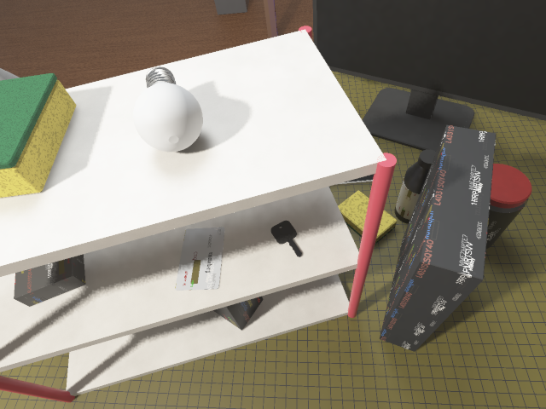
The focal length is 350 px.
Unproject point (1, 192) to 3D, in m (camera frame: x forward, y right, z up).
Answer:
(0.283, -0.220, 0.010)

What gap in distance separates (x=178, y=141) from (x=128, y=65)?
2.577 m

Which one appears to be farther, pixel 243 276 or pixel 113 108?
pixel 243 276

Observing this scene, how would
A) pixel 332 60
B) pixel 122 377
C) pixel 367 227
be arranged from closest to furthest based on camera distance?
1. pixel 367 227
2. pixel 122 377
3. pixel 332 60

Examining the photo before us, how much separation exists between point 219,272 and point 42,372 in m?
0.395

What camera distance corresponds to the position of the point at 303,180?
26.5 centimetres

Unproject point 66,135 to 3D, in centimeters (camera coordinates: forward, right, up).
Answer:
(32.8, -19.4, 6.6)

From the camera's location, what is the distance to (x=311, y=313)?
22.18 inches

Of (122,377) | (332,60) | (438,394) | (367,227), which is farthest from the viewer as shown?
(332,60)

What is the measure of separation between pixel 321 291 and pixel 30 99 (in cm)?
46.9

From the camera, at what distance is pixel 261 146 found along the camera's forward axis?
291 mm

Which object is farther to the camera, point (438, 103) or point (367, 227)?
point (438, 103)

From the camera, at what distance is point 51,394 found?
49.7 cm

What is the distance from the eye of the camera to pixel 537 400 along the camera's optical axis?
18.69 inches

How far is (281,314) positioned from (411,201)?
0.292 m

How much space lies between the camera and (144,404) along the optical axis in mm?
527

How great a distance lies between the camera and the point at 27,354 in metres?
0.395

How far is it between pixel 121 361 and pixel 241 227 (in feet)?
1.018

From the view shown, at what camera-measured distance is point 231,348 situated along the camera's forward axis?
1.825ft

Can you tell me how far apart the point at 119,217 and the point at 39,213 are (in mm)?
69

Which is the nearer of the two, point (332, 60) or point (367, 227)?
point (367, 227)

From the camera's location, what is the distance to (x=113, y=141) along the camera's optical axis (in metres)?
0.316

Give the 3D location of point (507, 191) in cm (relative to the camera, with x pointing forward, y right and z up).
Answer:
(50.1, 33.7, 1.9)
